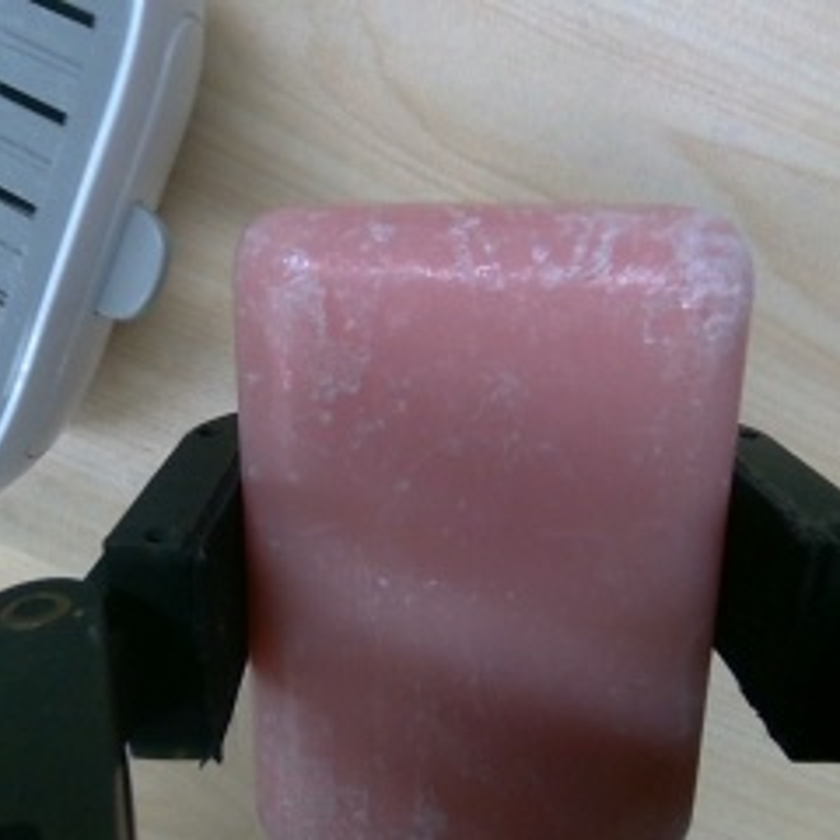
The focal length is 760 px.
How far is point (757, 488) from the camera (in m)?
0.08
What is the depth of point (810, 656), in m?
0.07
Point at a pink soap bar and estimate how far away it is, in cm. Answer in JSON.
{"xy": [491, 351], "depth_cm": 7.1}
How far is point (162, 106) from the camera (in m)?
0.12
